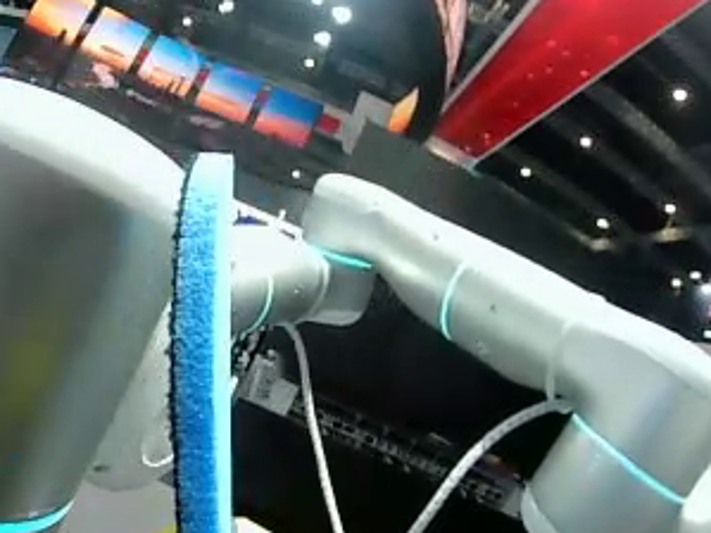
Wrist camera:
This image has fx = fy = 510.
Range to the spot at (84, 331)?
About 4.0 inches.
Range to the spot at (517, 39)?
About 160.7 inches.
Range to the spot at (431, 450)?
About 97.4 inches.
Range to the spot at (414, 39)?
About 197.6 inches.
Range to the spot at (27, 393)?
About 3.7 inches.
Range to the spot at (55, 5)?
About 206.3 inches.
